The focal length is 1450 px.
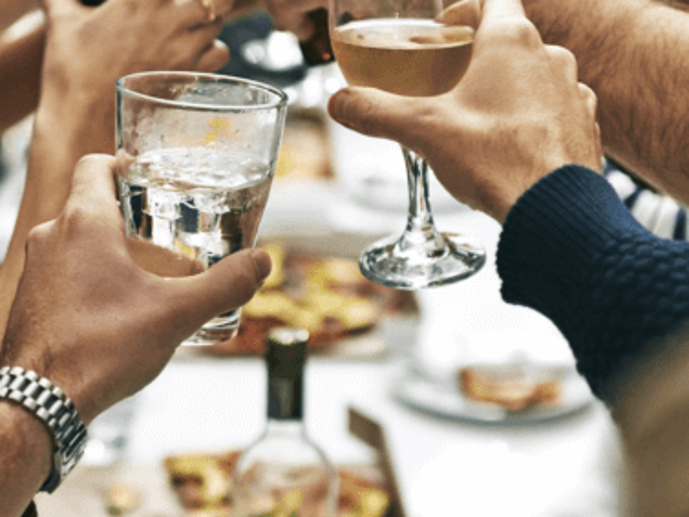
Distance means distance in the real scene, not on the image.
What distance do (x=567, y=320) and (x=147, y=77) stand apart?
1.00 ft

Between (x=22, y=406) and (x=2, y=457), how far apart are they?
31mm

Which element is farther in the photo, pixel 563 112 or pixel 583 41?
pixel 583 41

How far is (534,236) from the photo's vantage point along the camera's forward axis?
0.89 metres

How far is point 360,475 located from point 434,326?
0.41 meters

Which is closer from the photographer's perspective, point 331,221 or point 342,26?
point 342,26

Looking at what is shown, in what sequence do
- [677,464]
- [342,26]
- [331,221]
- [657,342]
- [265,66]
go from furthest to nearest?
[331,221]
[265,66]
[342,26]
[657,342]
[677,464]

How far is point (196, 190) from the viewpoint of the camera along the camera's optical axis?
89cm

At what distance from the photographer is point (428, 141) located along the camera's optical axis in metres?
0.94

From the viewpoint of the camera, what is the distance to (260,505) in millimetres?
1240

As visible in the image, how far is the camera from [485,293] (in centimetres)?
216

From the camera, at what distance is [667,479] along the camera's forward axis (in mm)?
531

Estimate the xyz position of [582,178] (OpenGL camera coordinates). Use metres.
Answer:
(0.14, 0.05, -0.90)

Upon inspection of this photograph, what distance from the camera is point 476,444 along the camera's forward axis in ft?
5.86

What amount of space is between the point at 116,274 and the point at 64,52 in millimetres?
395

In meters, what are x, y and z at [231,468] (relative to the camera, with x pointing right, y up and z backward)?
(-0.13, -0.24, -1.68)

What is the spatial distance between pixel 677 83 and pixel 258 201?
39 centimetres

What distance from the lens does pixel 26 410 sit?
2.62 feet

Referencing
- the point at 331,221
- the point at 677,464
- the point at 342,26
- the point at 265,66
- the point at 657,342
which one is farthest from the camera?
the point at 331,221

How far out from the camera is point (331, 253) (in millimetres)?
2497

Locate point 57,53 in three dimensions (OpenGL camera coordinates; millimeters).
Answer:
(-237, 169, -1179)

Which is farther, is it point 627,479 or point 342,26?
point 342,26

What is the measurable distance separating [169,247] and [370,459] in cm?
85
